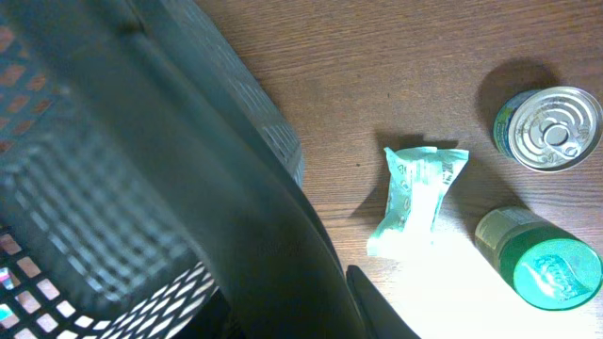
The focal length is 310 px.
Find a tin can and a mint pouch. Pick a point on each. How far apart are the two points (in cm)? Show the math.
Tin can: at (547, 123), depth ≈ 26.7 cm
Mint pouch: at (426, 168), depth ≈ 28.5 cm
Difference in the image plane ≈ 10.8 cm
Depth difference = 28.5 - 26.7 = 1.8 cm
Total distance = sqrt(difference in the image plane^2 + depth difference^2) = sqrt(10.8^2 + 1.8^2) = 10.9 cm
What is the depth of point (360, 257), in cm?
35.1
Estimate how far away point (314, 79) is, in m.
0.32
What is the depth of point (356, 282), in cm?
8.0
